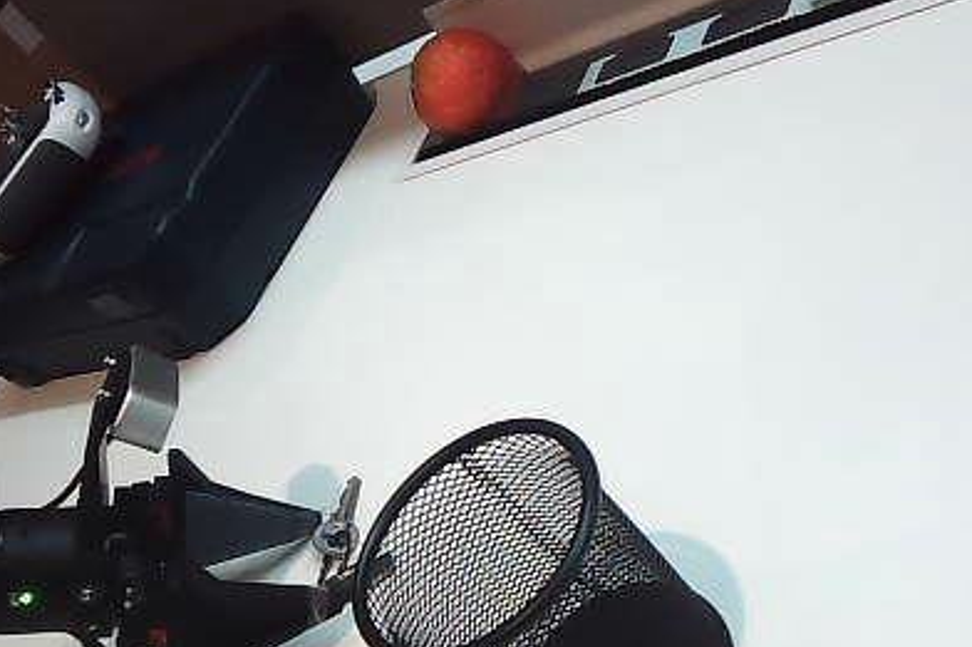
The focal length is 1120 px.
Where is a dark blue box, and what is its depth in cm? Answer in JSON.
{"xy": [177, 189], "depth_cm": 78.6}
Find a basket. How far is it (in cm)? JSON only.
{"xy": [546, 608], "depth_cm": 31.3}
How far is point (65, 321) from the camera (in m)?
0.86
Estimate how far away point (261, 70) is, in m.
0.83
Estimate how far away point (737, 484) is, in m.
0.42
